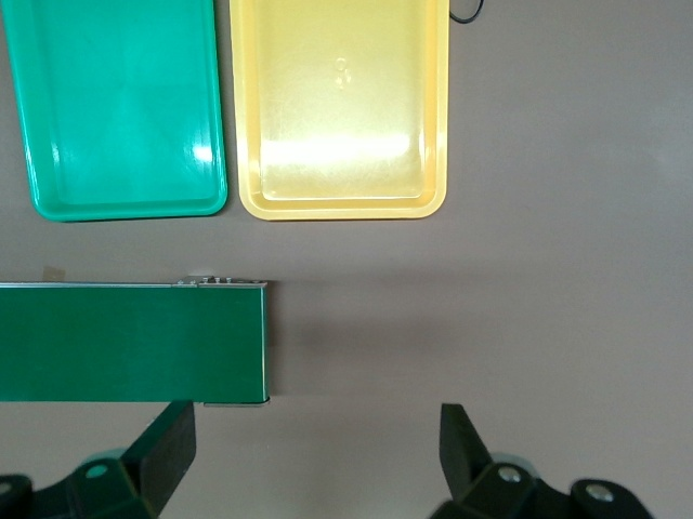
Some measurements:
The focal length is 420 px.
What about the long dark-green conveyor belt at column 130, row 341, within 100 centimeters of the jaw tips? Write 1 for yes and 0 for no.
1
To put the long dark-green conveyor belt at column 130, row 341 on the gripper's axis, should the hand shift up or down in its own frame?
down
